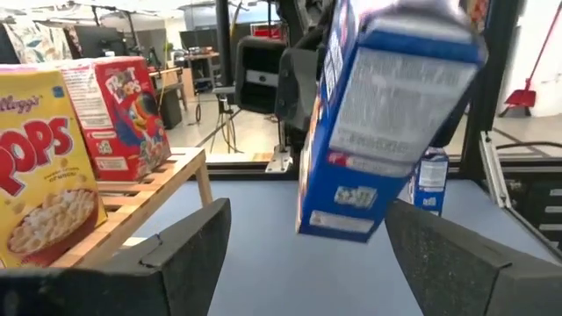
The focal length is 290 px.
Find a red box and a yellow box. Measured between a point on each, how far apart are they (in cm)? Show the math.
Red box: pixel (108, 82), depth ≈ 26.5 cm
Yellow box: pixel (51, 207), depth ≈ 18.6 cm
Difference in the image plane ≈ 10.5 cm
Depth difference = 26.5 - 18.6 = 7.9 cm
Distance = sqrt(difference in the image plane^2 + depth difference^2) = sqrt(10.5^2 + 7.9^2) = 13.1 cm
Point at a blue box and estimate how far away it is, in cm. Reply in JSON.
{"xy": [405, 60], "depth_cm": 8.4}
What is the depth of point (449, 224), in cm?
8.1
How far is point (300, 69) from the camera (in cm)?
21.3
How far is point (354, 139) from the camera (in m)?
0.107
